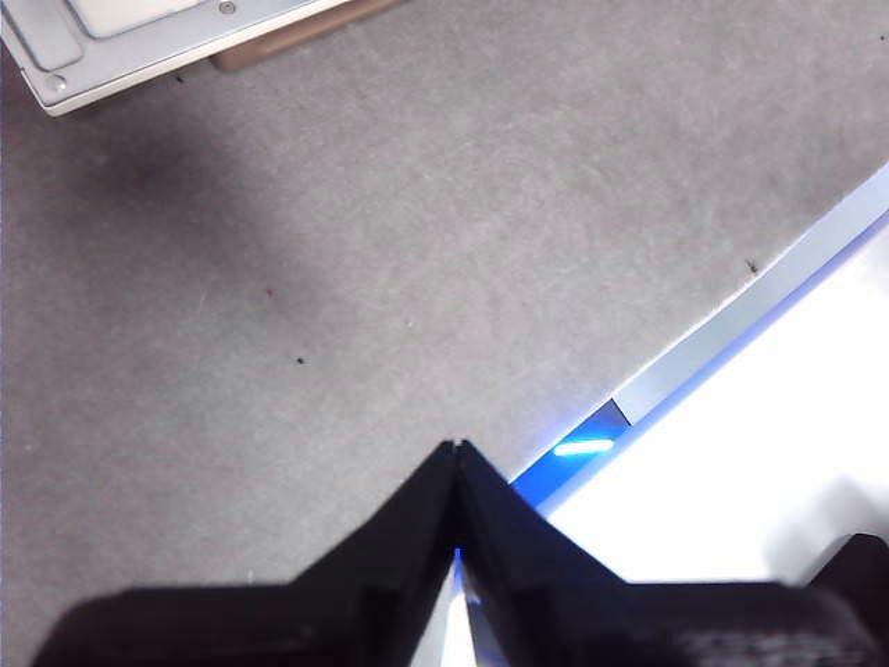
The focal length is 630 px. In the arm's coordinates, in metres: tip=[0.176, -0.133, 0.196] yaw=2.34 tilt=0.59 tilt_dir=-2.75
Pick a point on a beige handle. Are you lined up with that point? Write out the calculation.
Beige handle: pixel (245, 59)
Going straight down, the gripper lands at: (366, 466)
Offset right in the picture ≈ -0.065 m
Offset up in the picture ≈ 0.202 m
Picture right, in the arm's axes = (cos(yaw), sin(yaw)) = (cos(2.34), sin(2.34)) = (-0.696, 0.718)
Picture up, in the arm's axes = (-sin(yaw), cos(yaw)) = (-0.718, -0.696)
Move = offset right × picture right + offset up × picture up = -0.065 × (-0.696, 0.718) + 0.202 × (-0.718, -0.696) = (-0.100, -0.187) m
New position = tip + move = (0.176, -0.133) + (-0.100, -0.187) = (0.076, -0.320) m
Length of the move = √((-0.100)² + (-0.187)²) = 0.212 m
Lined up (within 0.02 m)? 0.212 ≥ 0.02, so no
